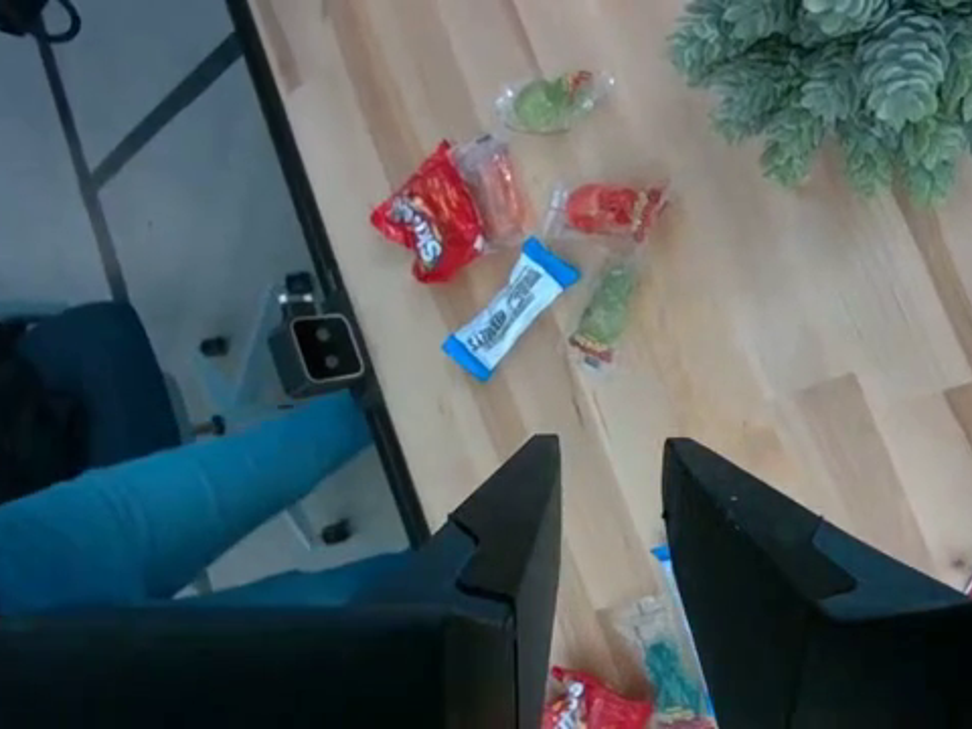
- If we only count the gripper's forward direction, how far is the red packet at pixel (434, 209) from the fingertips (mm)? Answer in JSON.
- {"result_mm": 295}
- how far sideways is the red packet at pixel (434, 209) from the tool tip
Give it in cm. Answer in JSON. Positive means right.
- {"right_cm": -9}
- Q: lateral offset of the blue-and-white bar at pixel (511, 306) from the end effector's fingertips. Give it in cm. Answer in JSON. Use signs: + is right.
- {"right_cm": -4}
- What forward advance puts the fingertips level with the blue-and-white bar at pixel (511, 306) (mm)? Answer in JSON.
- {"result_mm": 259}
